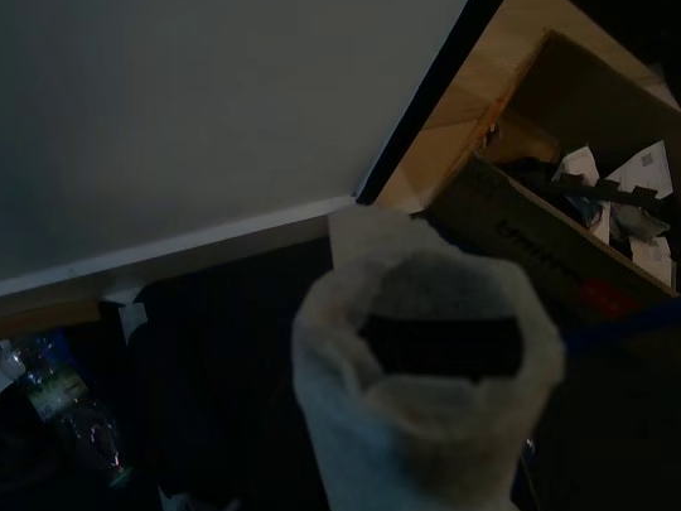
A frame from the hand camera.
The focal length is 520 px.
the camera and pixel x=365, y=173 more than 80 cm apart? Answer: No
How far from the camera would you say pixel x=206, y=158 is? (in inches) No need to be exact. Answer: 18
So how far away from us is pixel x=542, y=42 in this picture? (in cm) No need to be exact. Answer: 75
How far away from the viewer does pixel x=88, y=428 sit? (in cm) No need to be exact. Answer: 54
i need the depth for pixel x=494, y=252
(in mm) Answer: 769
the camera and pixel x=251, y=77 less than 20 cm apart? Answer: No
